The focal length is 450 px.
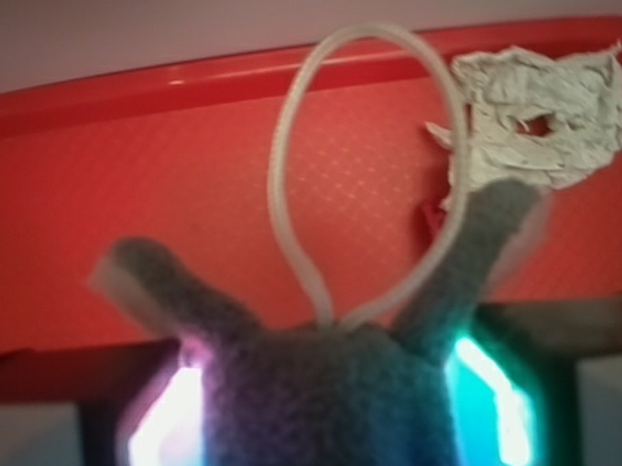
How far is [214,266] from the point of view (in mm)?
229

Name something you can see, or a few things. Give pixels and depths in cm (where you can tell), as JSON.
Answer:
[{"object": "gray animal", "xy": [323, 399]}, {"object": "tray", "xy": [77, 192], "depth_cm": 22.5}]

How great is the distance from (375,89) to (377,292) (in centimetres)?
10.1

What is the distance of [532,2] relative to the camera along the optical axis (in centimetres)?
17.8

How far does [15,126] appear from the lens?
216 millimetres

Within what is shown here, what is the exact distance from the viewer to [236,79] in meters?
0.205

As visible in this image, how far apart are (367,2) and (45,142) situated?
0.558 ft

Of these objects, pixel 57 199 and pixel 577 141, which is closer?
pixel 577 141

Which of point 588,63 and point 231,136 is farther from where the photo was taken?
point 231,136

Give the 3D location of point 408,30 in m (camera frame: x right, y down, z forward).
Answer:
(0.043, -0.090, 0.194)

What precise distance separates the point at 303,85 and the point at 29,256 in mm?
164

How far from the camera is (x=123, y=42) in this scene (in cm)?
17.6

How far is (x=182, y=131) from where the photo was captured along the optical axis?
0.221m

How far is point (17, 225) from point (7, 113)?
0.056 metres

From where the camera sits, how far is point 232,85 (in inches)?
8.20

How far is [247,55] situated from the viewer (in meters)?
0.204

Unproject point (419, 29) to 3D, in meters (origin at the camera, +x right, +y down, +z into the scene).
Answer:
(0.049, -0.092, 0.195)
